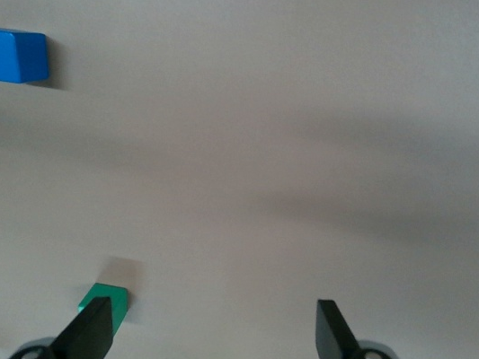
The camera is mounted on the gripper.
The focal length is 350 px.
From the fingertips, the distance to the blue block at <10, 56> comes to 34.1 centimeters.
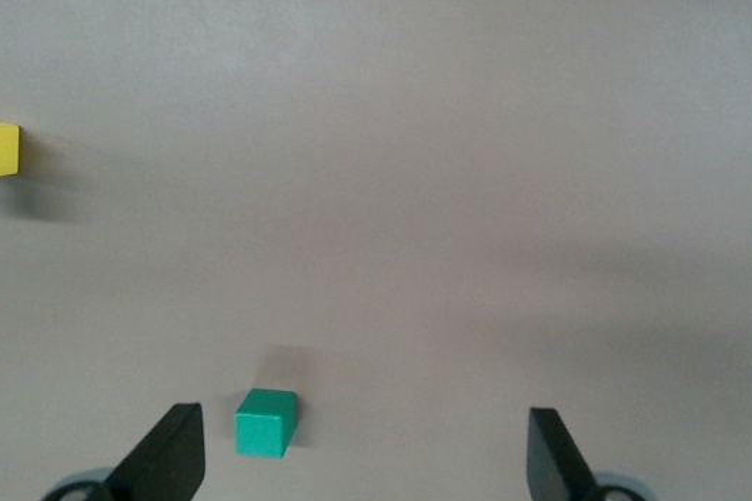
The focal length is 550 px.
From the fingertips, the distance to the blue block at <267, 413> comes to 44.2 centimeters.
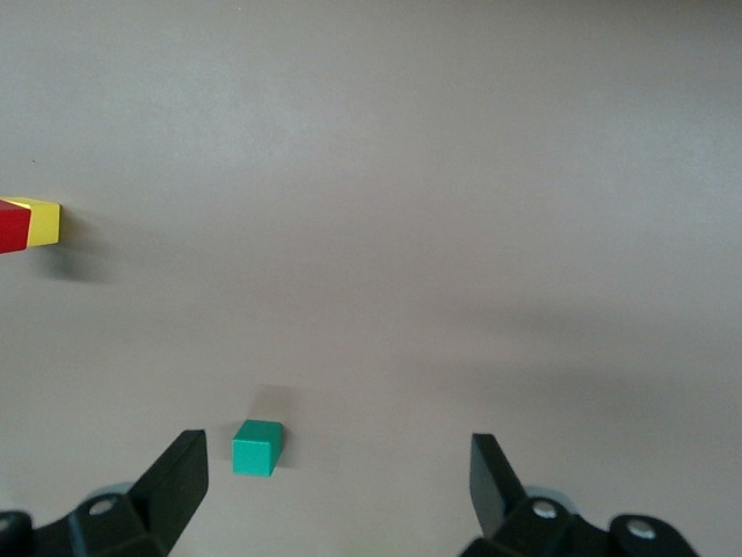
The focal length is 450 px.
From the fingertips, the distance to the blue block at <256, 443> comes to 43.9 centimeters.
